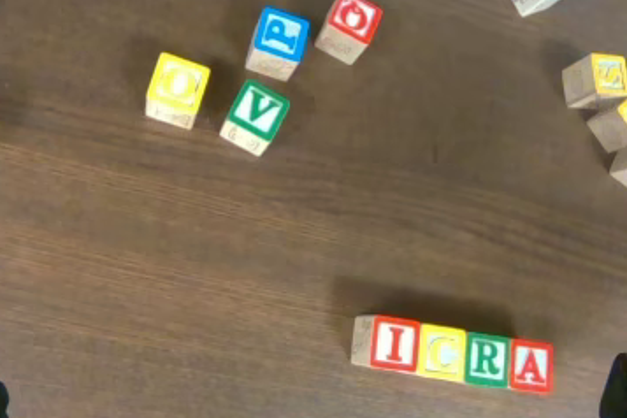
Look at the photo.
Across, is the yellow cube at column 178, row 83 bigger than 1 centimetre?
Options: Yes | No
Yes
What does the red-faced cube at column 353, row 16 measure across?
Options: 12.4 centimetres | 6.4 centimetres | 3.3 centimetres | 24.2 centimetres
3.3 centimetres
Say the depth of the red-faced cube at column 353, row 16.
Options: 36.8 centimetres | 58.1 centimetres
36.8 centimetres
